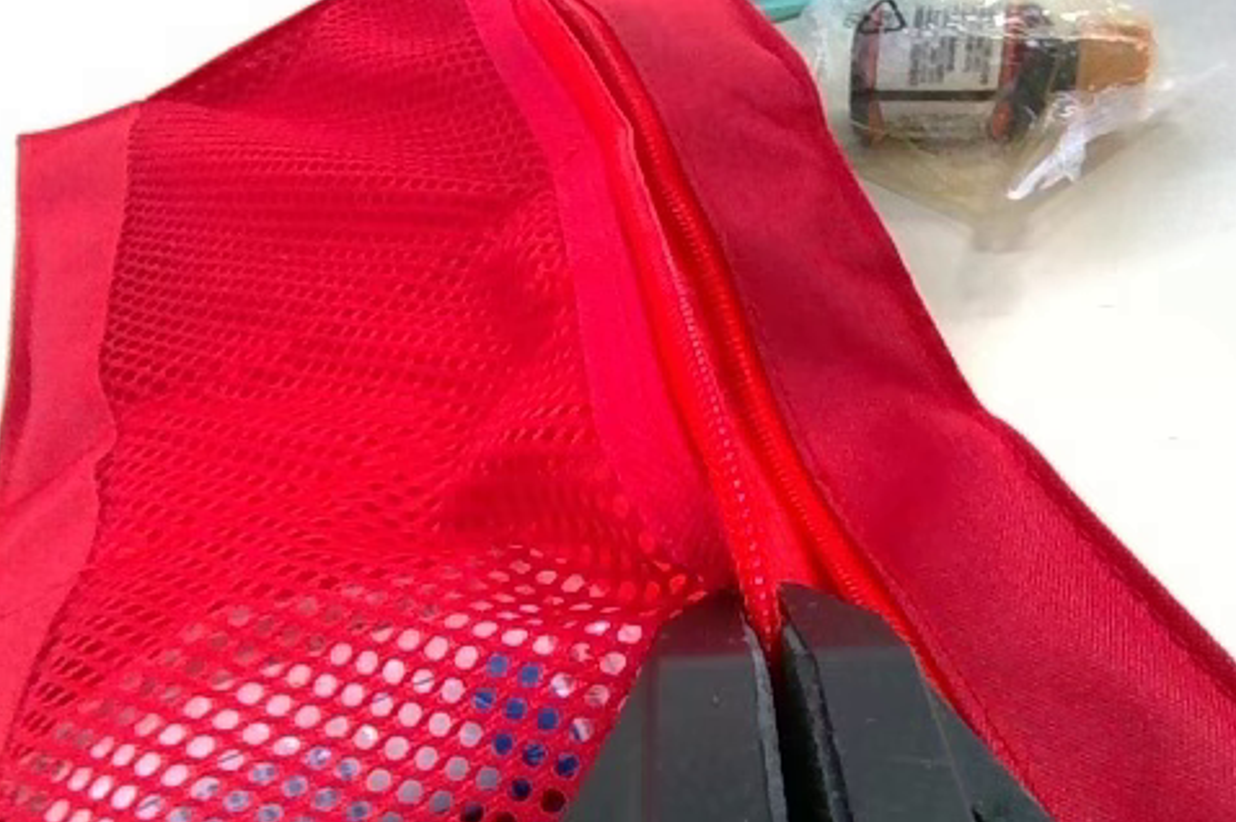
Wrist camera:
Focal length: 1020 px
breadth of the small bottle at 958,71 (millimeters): 27
